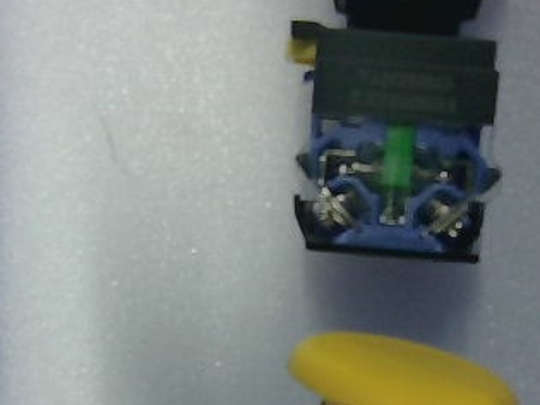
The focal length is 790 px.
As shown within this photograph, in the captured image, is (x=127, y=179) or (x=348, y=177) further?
(x=127, y=179)

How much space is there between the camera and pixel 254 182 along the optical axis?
0.175m

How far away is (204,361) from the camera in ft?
0.582

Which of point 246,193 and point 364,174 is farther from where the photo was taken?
point 246,193

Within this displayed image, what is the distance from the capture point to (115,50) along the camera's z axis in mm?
175

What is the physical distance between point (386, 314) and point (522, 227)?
35mm

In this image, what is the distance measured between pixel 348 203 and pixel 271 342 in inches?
1.77

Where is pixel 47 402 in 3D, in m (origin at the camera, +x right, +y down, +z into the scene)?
(-0.051, 0.045, 0.179)

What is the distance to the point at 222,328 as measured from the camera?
0.581 feet

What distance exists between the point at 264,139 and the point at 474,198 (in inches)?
1.95

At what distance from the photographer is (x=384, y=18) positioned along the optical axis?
0.481 feet

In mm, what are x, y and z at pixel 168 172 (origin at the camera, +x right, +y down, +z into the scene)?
(-22, -6, 176)

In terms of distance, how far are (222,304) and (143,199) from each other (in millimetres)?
29

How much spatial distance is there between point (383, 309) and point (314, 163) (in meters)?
0.045

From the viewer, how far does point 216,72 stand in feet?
0.572

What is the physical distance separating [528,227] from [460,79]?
0.046m

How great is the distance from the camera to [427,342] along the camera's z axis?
0.574 ft

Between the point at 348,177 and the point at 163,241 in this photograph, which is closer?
the point at 348,177

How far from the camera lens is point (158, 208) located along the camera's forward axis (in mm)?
176

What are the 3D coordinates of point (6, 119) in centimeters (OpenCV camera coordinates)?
(-5.7, -1.8, 17.6)

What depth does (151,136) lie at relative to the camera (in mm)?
176
